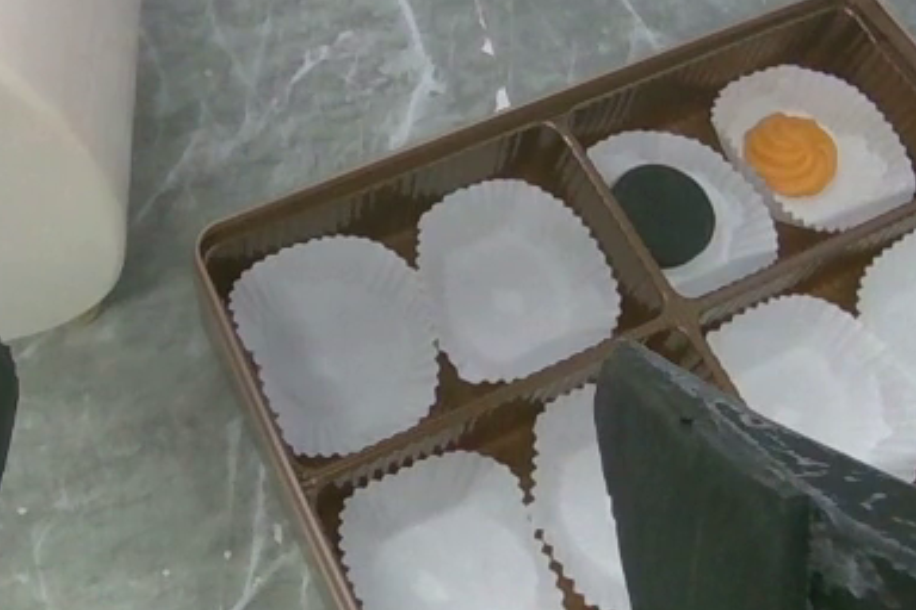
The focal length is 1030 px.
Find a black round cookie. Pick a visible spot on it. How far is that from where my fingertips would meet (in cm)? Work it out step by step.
Where the fingertips would meet: pixel (300, 352), depth ≈ 14.9 cm
Black round cookie: pixel (664, 201), depth ≈ 44.5 cm
Ahead = object depth − fingertip depth = 44.5 − 14.9 = 29.6 cm
Right of the fingertips ≈ 14.5 cm
Down from the fingertips ≈ -3.0 cm
Total distance = √(ahead² + right² + down²) = √(29.6² + 14.5² + (-3.0)²) = 33.1 cm
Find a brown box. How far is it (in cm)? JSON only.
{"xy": [833, 34], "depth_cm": 46.1}
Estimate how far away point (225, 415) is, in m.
0.405
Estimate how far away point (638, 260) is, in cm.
39.5
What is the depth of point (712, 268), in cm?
43.4
